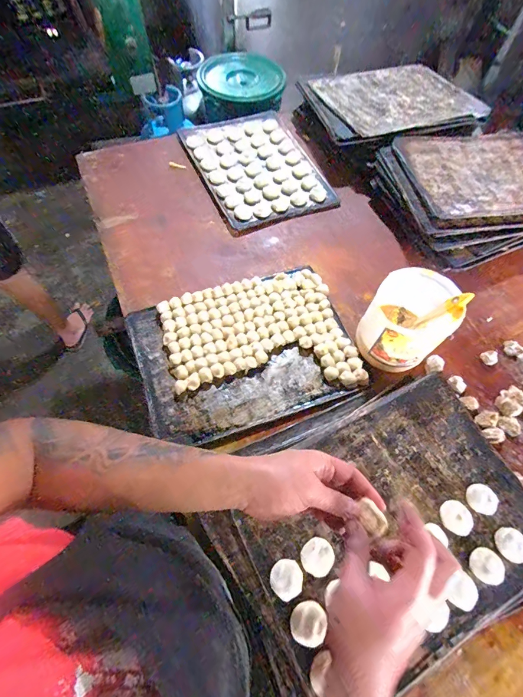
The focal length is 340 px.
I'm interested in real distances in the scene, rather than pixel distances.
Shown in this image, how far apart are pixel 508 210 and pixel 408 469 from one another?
0.682m

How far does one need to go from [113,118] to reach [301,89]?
184.1 cm

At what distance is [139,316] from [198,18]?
206.4cm

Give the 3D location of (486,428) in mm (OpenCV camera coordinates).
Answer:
(436, 155, 653)

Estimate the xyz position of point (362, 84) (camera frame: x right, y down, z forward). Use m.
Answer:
(0.318, -0.830, 1.057)

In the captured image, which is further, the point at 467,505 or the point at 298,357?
the point at 298,357

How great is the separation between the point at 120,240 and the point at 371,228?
637 mm

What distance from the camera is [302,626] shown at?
449 millimetres

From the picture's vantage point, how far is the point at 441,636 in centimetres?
45.6

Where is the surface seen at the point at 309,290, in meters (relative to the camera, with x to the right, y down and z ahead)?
(0.108, -0.133, 0.767)

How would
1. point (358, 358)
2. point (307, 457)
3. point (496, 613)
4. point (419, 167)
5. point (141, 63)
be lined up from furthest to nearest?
point (141, 63) > point (419, 167) > point (358, 358) > point (496, 613) > point (307, 457)

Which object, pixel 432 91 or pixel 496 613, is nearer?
pixel 496 613

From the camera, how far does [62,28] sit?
1.426 m

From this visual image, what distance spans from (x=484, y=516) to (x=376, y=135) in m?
0.923

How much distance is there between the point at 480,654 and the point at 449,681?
61 millimetres

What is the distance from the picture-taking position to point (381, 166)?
903mm

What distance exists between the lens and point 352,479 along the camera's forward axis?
38.0 cm

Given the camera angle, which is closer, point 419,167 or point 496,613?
point 496,613

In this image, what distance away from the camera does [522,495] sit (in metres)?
0.546

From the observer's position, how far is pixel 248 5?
1714 millimetres

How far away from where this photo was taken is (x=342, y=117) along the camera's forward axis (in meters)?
0.958

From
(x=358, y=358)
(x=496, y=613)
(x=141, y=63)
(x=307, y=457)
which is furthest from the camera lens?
(x=141, y=63)

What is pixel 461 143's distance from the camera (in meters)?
0.950
